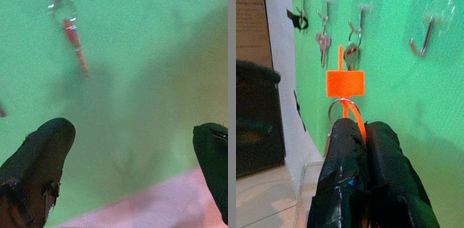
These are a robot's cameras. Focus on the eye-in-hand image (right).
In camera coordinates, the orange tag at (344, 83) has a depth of 11 cm.
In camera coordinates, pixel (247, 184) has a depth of 91 cm.
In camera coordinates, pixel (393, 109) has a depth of 16 cm.
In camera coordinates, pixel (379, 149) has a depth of 7 cm.
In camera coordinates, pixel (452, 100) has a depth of 11 cm.
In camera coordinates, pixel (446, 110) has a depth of 12 cm.
